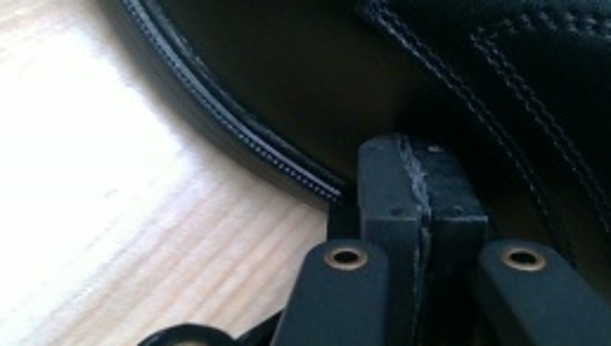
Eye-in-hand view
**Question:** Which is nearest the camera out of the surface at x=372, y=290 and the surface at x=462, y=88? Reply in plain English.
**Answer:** Comparing the surface at x=372, y=290 with the surface at x=462, y=88, the nearer to the camera is the surface at x=372, y=290.

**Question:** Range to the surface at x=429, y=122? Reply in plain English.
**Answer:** In camera coordinates, the surface at x=429, y=122 has a depth of 9.9 centimeters.

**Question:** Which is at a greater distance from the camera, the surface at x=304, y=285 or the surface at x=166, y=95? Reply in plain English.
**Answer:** In this photo, of the surface at x=304, y=285 and the surface at x=166, y=95, the more distant one is the surface at x=166, y=95.

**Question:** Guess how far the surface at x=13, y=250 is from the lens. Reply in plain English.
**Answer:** Looking through the camera, the surface at x=13, y=250 is about 11.3 centimeters away.

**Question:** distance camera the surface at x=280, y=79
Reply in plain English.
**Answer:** Along the camera's viewing axis, the surface at x=280, y=79 is 10.7 centimeters out.

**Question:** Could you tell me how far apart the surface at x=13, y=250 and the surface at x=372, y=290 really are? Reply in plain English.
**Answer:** As the crow flies, the surface at x=13, y=250 to the surface at x=372, y=290 is 8.4 centimeters.

